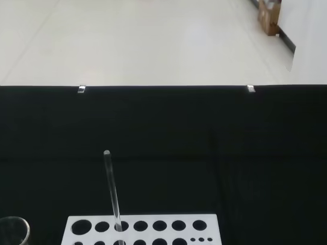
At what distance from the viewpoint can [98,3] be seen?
3.88 metres

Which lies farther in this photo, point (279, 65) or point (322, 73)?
point (279, 65)

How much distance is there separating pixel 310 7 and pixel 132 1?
2.81 meters

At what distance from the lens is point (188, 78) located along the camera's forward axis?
259.3 cm

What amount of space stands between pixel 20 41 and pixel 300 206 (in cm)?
275.7

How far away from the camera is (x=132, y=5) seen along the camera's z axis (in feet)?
12.77

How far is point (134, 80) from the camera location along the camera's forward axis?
252.0 centimetres

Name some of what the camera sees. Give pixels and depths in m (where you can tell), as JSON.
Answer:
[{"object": "glass rod", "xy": [112, 189]}, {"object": "white test tube rack", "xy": [140, 235], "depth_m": 0.541}]

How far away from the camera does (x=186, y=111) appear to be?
0.98 m

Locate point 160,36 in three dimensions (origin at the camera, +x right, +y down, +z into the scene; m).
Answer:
(-0.021, -0.756, 3.207)

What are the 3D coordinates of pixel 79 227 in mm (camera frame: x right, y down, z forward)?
(-126, 158, 560)

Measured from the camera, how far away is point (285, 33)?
328.4cm

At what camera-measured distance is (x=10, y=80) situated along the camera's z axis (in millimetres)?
2422

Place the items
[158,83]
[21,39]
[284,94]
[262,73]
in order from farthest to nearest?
[21,39], [262,73], [158,83], [284,94]

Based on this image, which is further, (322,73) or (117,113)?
(322,73)

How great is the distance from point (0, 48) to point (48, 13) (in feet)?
2.88

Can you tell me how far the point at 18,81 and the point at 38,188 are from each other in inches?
73.41

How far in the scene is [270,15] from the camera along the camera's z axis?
3529 mm
